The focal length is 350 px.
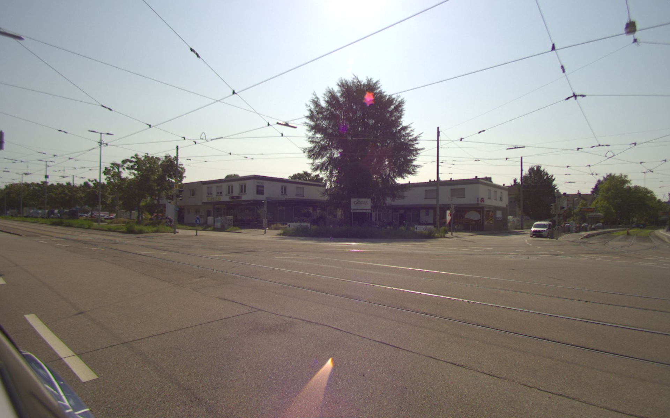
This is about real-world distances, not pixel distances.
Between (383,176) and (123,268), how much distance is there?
118ft

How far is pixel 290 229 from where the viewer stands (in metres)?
33.8

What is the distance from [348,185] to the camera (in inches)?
1583

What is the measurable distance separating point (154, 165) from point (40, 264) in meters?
49.1

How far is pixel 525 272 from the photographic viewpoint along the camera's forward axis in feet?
31.8

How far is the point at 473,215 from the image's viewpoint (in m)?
50.3

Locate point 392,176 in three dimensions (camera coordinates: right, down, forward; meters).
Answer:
(7.70, -3.76, 42.89)

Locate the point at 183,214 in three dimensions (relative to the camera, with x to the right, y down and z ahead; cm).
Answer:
(-2695, 119, 6412)

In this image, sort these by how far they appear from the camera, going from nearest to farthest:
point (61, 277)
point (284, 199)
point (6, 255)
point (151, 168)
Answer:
1. point (61, 277)
2. point (6, 255)
3. point (284, 199)
4. point (151, 168)

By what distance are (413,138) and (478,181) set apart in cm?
1423

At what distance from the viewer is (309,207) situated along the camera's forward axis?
54.5m

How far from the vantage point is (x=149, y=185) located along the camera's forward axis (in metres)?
50.7

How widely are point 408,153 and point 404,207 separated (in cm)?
2085

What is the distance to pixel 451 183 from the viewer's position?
50566 mm

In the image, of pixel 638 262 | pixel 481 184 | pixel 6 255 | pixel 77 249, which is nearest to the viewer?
pixel 6 255

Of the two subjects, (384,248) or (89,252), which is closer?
(89,252)

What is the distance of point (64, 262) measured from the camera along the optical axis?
10.1 m

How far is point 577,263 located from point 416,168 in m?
30.3

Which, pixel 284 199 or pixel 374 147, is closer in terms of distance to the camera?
pixel 374 147

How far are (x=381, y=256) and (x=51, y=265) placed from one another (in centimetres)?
1026

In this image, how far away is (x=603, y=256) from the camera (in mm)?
15089

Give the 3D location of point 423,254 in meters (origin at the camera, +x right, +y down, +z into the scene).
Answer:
(3.92, 1.90, 14.60)
